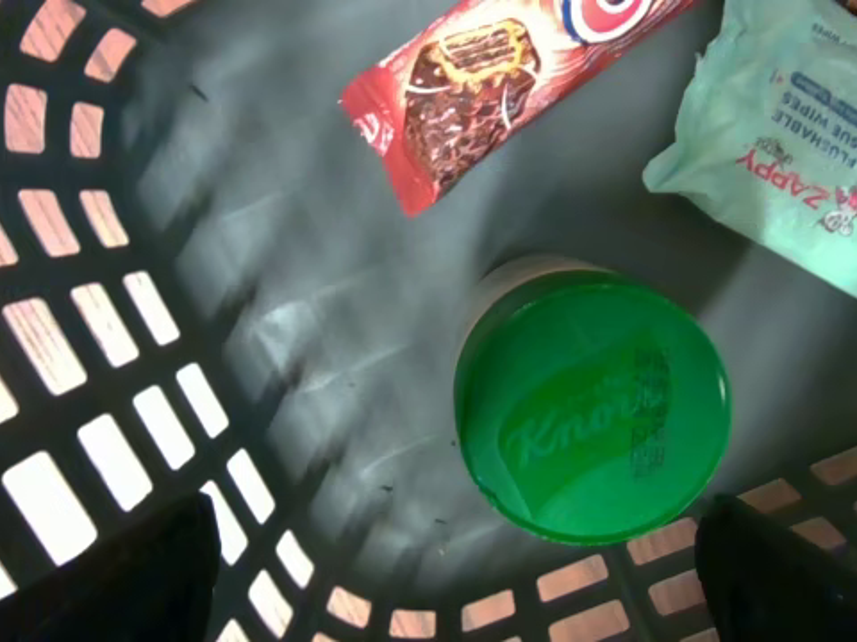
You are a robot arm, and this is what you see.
- If a robot correctly reported which side of the red foil packet at (507, 52) the pale green packet at (845, 152) is on, what did it report, right or left?
1) right 2) left
- 1)
- Sweeping the gripper from the image's right edge toward its left edge, which object does it meet first, the red foil packet at (507, 52) or the pale green packet at (845, 152)?
1) the red foil packet 2) the pale green packet
- 2)
